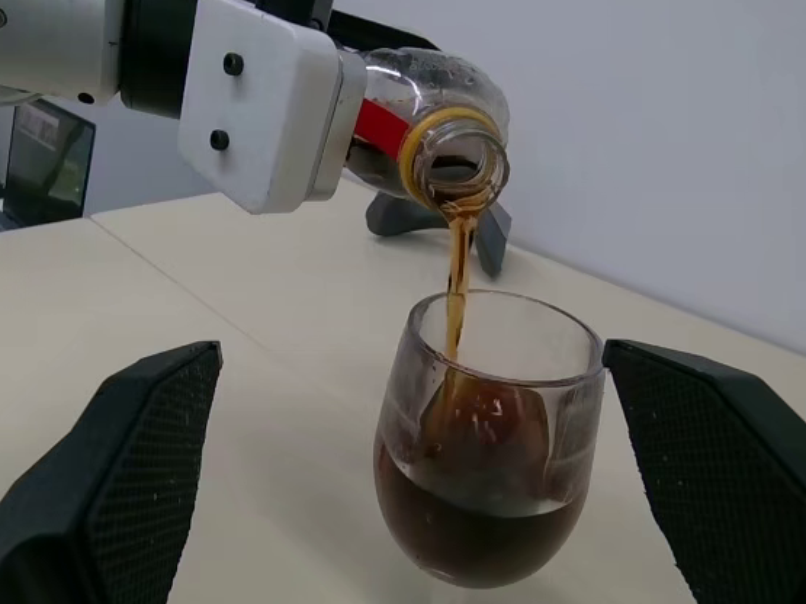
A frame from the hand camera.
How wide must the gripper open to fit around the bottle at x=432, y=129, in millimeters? It measures about 41 mm.
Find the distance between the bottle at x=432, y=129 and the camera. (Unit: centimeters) That's 15.5 cm.
